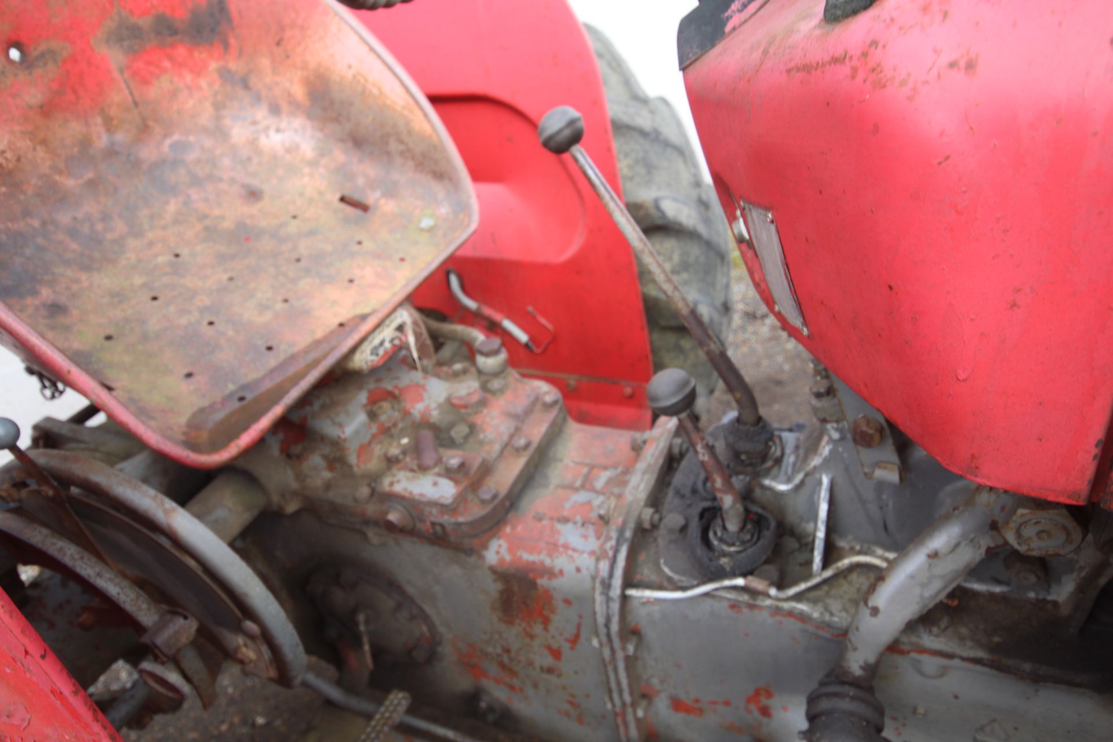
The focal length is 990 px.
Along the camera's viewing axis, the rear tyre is 1.35 meters out.
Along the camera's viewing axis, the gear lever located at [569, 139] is 0.92 meters out.
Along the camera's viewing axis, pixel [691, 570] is 0.94 meters out.
